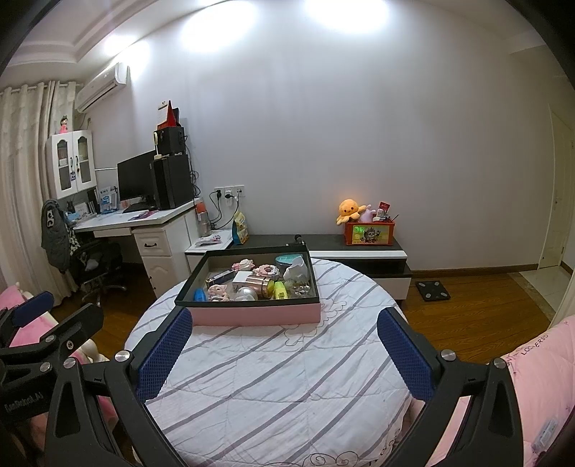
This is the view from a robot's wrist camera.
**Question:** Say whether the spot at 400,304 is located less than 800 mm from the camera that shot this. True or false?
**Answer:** False

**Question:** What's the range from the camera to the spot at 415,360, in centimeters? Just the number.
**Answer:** 6.7

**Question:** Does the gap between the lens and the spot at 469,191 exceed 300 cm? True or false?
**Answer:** False

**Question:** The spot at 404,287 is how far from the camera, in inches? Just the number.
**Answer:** 50.2

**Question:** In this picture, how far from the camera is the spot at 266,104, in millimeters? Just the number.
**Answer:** 1320

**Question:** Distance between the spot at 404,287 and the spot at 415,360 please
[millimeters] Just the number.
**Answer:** 1432

